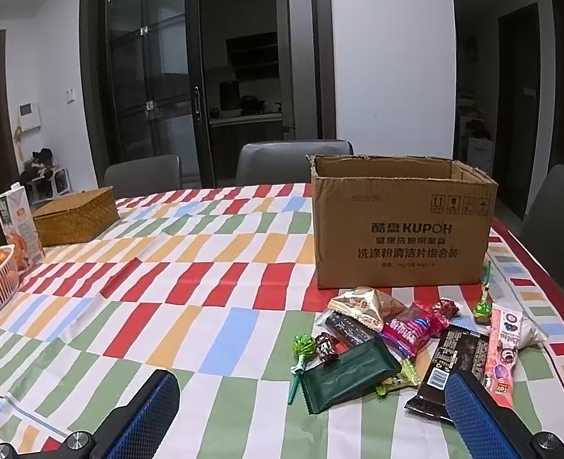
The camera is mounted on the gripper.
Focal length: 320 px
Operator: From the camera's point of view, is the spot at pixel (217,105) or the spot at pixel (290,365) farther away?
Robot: The spot at pixel (217,105).
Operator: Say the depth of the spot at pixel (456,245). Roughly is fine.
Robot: Roughly 368 mm.
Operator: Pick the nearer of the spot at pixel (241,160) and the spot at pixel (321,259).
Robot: The spot at pixel (321,259).
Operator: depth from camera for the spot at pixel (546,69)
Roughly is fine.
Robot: Roughly 1739 mm.
